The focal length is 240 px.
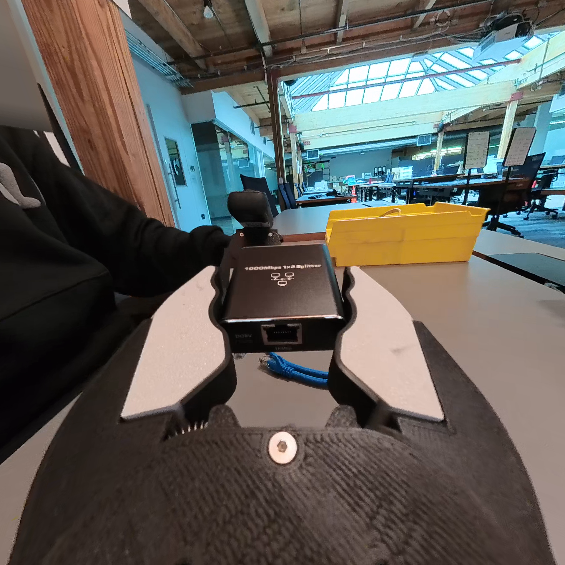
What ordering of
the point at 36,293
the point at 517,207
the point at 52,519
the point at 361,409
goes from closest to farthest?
the point at 52,519 → the point at 361,409 → the point at 36,293 → the point at 517,207

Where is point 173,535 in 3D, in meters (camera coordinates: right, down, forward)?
(-0.018, 0.042, 0.039)

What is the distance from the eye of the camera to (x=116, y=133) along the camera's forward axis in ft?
2.365

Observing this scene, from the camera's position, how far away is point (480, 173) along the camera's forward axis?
400.2cm

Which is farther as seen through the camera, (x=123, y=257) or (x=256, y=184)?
(x=256, y=184)

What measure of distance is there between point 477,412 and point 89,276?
41.0 centimetres

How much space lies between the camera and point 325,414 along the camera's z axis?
0.191 meters

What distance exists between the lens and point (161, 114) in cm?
407.7

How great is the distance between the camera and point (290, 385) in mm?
222

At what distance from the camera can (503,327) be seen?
274mm

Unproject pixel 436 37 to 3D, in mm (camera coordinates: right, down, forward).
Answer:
(2533, -4028, 3897)

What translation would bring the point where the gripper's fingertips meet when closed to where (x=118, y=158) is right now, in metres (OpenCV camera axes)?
(-0.515, -0.381, 0.598)

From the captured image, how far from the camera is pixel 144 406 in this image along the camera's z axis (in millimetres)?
61

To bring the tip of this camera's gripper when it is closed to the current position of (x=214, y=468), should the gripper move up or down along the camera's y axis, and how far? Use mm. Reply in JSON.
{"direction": "down", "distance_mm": 45}

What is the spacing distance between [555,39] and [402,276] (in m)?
7.740

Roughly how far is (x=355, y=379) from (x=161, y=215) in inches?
38.99

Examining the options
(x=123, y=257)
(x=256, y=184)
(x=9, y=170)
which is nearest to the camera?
(x=9, y=170)

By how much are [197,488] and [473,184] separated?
3.517 m

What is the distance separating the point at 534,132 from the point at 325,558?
353.8cm

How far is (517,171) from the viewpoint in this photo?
9.121 feet

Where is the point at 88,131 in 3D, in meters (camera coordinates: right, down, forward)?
(-0.594, -0.460, 0.724)

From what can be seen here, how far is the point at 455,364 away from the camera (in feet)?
0.239

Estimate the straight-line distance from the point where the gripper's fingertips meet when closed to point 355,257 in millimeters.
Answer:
398

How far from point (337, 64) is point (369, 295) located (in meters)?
5.821

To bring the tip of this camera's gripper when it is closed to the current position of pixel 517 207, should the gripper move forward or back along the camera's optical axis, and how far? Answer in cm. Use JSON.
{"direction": "forward", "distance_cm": 275.6}

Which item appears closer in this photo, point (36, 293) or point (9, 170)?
point (36, 293)

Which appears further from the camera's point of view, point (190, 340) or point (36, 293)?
point (36, 293)
